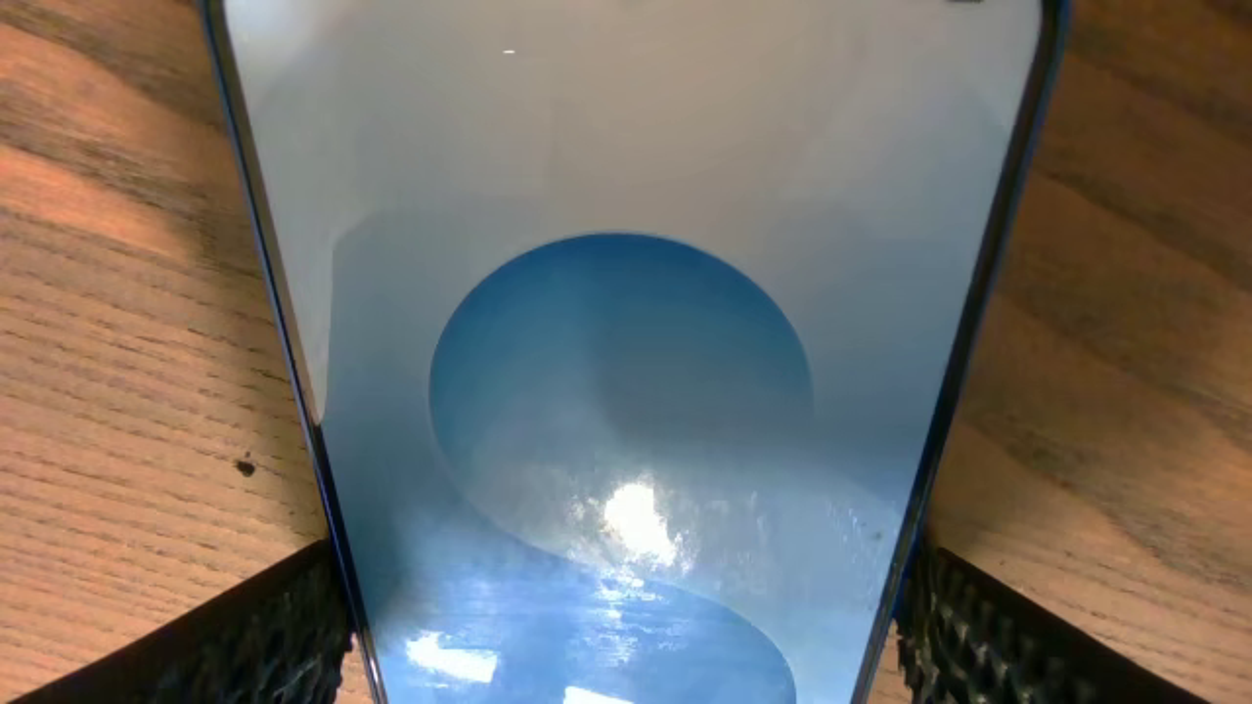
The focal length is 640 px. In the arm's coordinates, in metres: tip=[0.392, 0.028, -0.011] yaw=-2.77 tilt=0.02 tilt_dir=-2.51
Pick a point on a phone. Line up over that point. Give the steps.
Phone: pixel (632, 214)
Going straight down, the gripper lands at: (624, 577)
Offset right in the image ≈ 0.001 m
Offset up in the image ≈ 0.057 m
Image right, in the arm's axes = (cos(yaw), sin(yaw)) = (cos(-2.77), sin(-2.77)) = (-0.932, -0.363)
Image up, in the arm's axes = (-sin(yaw), cos(yaw)) = (0.363, -0.932)
Move = offset right * image right + offset up * image up = 0.001 * (-0.932, -0.363) + 0.057 * (0.363, -0.932) = (0.020, -0.053) m
Target = tip + move = (0.392, 0.028) + (0.020, -0.053) = (0.412, -0.025) m
Length of the move = sqrt(0.020^2 + (-0.053)^2) = 0.057 m
Lined up to begin with (within 0.02 m)? 0.057 >= 0.02, so no
